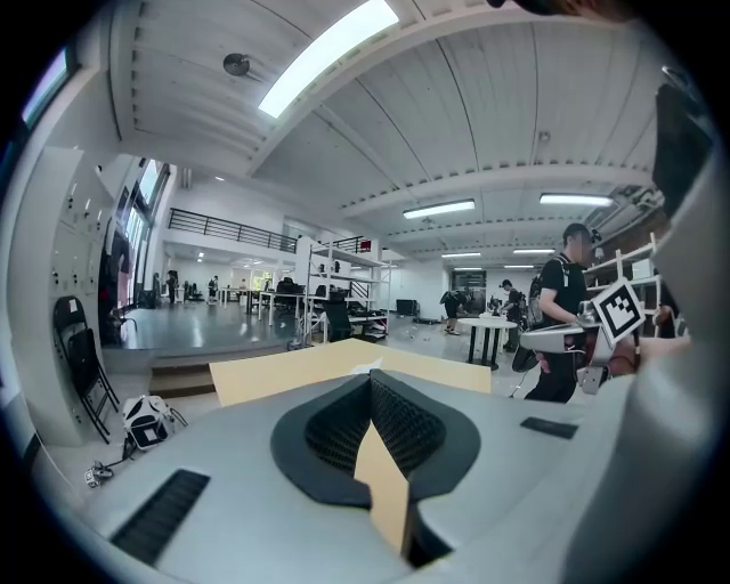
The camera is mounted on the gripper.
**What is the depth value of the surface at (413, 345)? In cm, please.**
Close to 363.2cm.

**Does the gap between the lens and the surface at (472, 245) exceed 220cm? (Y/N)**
Y

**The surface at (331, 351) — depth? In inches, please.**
Depth: 39.9in.

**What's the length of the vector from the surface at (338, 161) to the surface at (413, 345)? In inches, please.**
143.2in

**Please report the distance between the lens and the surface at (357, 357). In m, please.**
Estimated at 0.957m.

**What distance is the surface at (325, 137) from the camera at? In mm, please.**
It's roughly 1510mm from the lens.

